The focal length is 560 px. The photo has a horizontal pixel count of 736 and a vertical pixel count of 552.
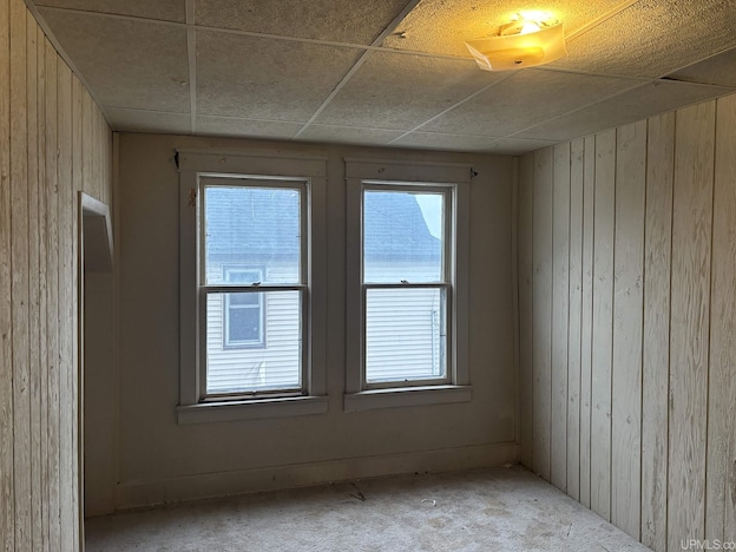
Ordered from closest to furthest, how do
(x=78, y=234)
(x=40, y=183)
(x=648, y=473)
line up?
(x=40, y=183)
(x=78, y=234)
(x=648, y=473)

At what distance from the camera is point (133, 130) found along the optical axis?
333cm

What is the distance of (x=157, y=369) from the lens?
3.51 metres

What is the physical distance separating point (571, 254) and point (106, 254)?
281 cm

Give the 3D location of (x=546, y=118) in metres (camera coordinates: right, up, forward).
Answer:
(0.94, 0.83, 2.95)

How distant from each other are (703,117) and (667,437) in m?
1.58

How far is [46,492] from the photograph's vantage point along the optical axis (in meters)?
1.83

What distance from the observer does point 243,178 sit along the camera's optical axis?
364cm

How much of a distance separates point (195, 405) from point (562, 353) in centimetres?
238

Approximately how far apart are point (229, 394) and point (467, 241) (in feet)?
6.40

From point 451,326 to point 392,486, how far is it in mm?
1179

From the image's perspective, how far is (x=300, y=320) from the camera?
3.81 metres

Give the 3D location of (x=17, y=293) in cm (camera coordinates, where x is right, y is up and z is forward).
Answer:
(-94, -5, 151)

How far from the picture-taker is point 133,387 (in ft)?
11.4

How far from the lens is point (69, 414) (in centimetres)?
219

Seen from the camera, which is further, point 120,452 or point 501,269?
point 501,269

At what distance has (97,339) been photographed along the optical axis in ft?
11.0

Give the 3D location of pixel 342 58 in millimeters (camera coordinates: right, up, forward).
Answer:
(-94, 805, 2083)

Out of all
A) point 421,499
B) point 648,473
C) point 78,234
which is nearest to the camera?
point 78,234

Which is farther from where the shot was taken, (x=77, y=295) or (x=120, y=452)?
(x=120, y=452)

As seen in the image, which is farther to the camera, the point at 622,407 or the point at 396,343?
the point at 396,343

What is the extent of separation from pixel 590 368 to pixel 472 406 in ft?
3.23

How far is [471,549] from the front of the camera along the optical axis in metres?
2.97
